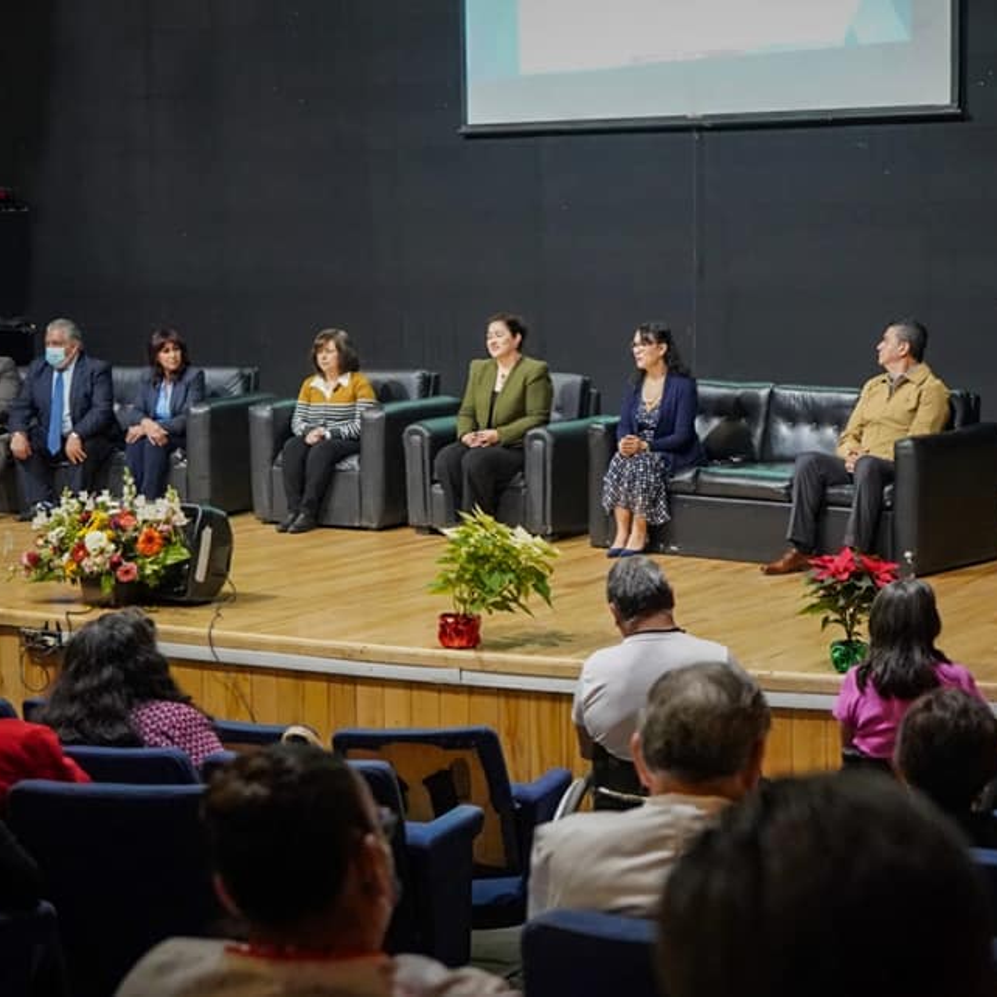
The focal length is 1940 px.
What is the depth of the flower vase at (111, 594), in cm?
703.7
